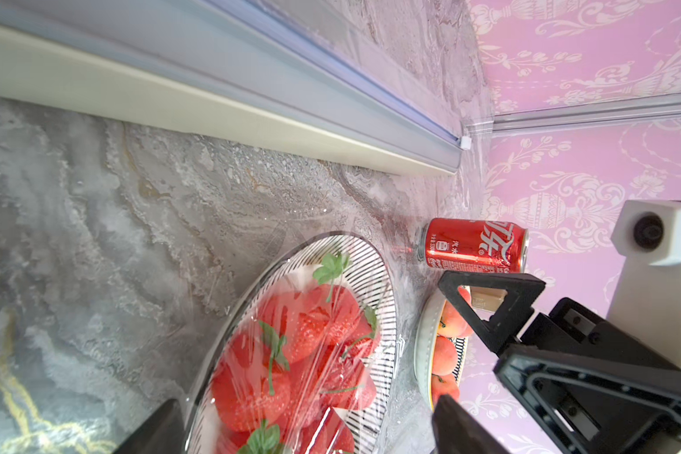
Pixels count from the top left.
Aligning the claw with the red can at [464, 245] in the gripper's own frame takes 7.6 in right and 3.3 in down.
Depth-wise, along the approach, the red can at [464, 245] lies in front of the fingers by 10.5 in.
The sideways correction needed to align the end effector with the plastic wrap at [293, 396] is 0.3 in left.
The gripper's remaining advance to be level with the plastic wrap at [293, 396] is 1.8 in.
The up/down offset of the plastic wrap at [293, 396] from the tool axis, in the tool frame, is 2.2 in down.
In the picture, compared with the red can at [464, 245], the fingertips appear lower.
